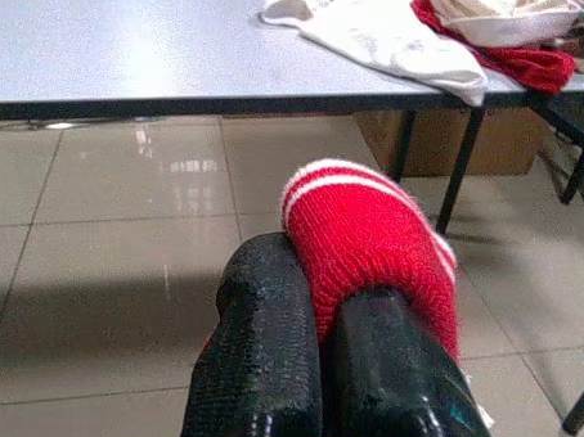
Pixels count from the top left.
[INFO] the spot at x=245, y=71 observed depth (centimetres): 44
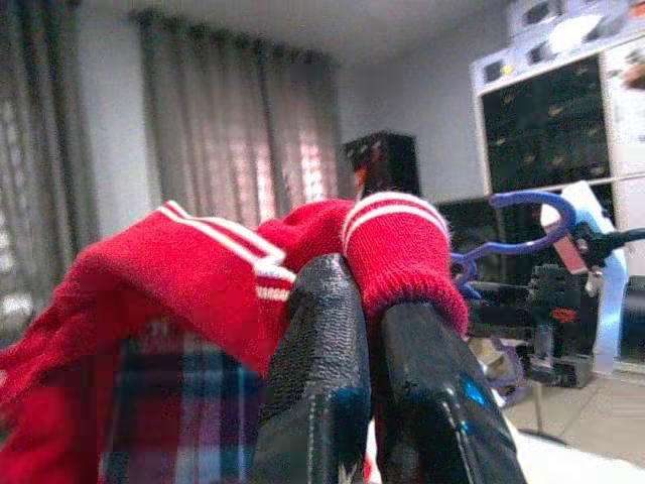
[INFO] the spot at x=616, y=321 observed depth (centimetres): 20
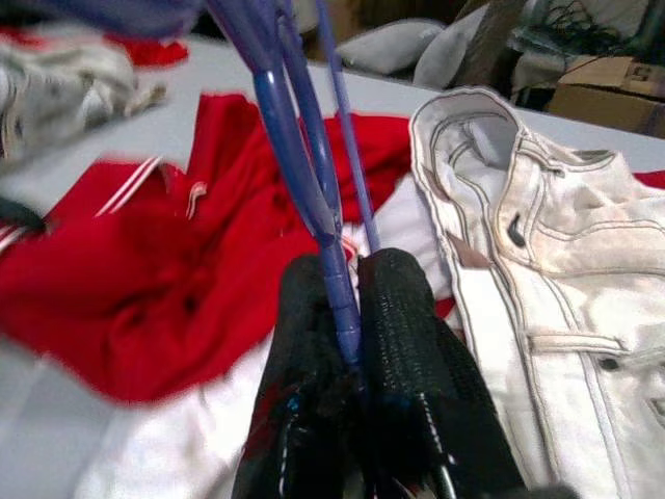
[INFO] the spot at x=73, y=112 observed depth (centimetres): 42
